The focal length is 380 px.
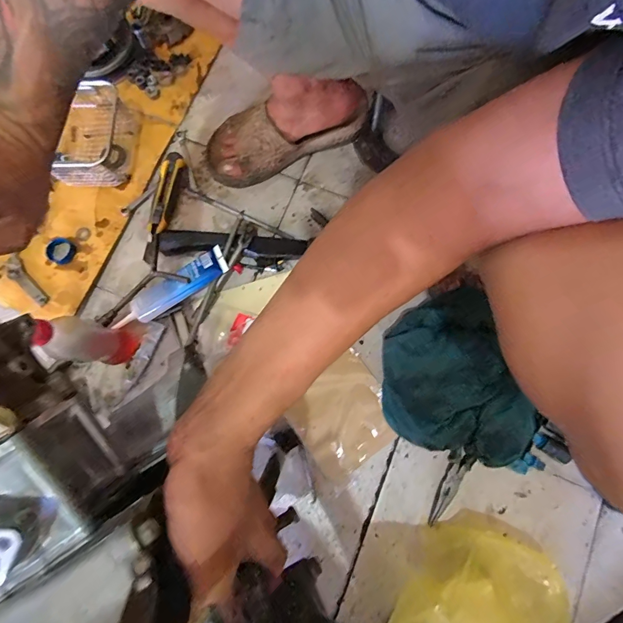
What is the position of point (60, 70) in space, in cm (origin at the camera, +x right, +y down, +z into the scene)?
(-16.4, -15.8, 24.7)

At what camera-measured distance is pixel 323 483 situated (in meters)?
0.55

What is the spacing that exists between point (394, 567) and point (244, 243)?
1.695 ft

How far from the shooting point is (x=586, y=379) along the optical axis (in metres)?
0.22

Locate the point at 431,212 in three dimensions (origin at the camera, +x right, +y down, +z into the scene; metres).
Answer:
(0.080, -0.066, 0.250)

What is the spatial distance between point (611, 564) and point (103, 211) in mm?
937

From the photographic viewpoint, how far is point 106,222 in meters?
0.63

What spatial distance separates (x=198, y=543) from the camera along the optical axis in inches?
7.57

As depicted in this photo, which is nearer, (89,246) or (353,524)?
(353,524)

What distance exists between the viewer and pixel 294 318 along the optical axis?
24.3 centimetres

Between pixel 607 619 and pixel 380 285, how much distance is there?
60.4 cm

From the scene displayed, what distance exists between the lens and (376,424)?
55.5 centimetres

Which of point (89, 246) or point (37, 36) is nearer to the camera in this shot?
point (37, 36)

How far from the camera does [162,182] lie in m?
0.63

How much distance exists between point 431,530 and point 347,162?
59.6 centimetres

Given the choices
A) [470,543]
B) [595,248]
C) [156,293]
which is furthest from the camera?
[156,293]

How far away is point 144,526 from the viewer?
19.1cm

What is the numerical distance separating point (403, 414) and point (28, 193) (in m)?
0.48

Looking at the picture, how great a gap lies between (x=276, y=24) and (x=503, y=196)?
293mm

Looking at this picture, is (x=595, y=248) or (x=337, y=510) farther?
(x=337, y=510)

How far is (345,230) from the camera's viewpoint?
0.26m

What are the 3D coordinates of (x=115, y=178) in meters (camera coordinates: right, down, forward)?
(-0.331, -0.225, 0.635)

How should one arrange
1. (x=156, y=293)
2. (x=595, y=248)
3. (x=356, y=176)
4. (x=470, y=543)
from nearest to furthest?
(x=595, y=248) < (x=470, y=543) < (x=156, y=293) < (x=356, y=176)
